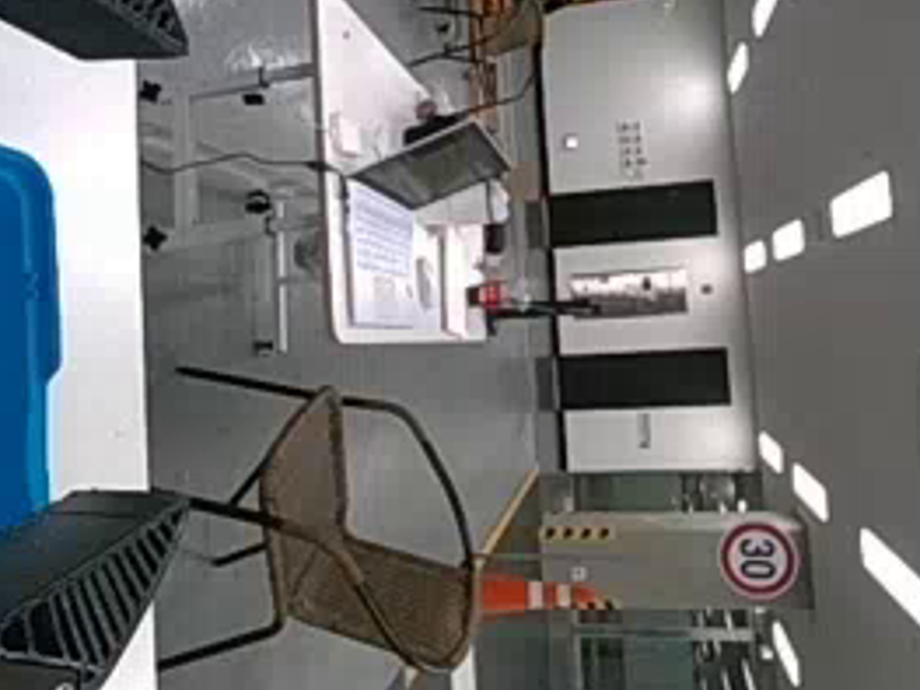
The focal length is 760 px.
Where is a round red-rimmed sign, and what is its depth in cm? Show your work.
Pixel: (757, 555)
Edges: (722, 562), (799, 562)
Size in the image = 799 - 722 = 77 px
Physical size ≈ 44.0 cm
Distance from the camera = focal length * physical size / size in the image = 760 * 44.0 / 77 = 434.3 cm
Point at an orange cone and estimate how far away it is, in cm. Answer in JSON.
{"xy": [512, 597], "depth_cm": 453.9}
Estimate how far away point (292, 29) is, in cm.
276.3
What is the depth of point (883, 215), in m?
4.59
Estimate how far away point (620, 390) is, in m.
9.62
